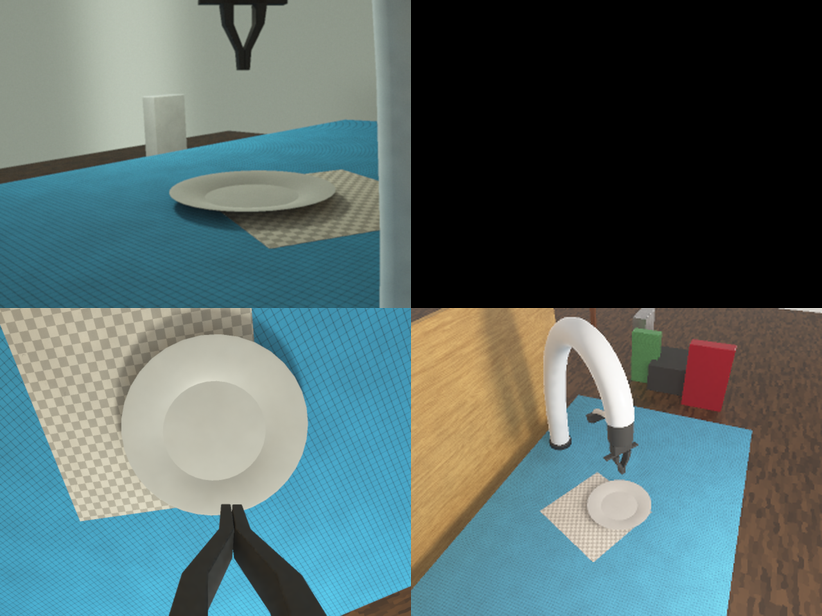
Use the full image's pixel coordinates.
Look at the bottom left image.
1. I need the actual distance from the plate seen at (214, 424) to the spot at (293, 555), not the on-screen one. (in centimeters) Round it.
23 centimeters
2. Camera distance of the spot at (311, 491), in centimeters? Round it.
34 centimeters
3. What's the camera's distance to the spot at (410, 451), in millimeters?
325 millimeters
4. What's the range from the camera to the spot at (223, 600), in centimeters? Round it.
42 centimeters
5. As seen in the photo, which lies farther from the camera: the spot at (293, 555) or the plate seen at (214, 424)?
the spot at (293, 555)
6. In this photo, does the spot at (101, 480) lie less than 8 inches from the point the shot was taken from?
no
